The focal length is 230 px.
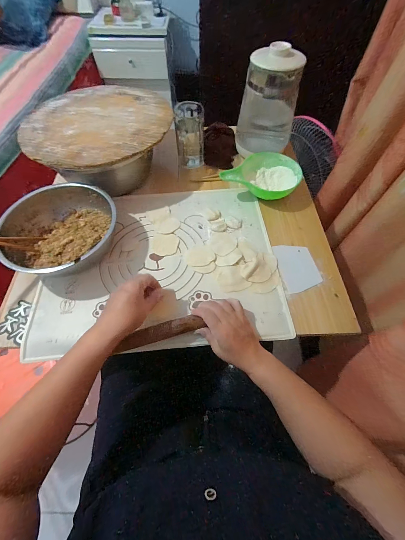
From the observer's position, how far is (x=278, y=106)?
0.615 m

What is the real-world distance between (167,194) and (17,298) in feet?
1.437

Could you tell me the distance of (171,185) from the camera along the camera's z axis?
0.668 metres

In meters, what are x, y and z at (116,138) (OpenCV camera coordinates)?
(-0.193, -0.297, 0.529)

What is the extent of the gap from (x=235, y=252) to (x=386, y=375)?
0.357m

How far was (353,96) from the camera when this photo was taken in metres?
0.715

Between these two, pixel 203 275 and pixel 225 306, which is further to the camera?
pixel 203 275

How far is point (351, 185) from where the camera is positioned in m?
0.649

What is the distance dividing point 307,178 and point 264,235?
457 millimetres

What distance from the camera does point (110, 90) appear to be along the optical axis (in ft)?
2.156

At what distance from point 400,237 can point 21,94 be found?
146.7 cm

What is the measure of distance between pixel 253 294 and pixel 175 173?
15.91 inches

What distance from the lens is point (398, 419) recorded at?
40.5 centimetres

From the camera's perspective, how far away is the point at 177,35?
1.600m

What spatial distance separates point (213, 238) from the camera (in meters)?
0.542

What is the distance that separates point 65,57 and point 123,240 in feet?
4.298

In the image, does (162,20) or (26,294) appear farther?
(162,20)

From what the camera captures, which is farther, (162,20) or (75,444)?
(162,20)

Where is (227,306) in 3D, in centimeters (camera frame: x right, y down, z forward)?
(4.3, 6.4, 40.7)

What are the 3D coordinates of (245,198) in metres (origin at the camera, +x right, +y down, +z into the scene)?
(0.110, -0.185, 0.609)

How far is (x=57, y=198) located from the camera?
0.543 metres

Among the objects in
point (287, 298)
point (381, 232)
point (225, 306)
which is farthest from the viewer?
point (381, 232)

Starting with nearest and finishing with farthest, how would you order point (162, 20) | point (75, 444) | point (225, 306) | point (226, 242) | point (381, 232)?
point (225, 306), point (226, 242), point (381, 232), point (75, 444), point (162, 20)
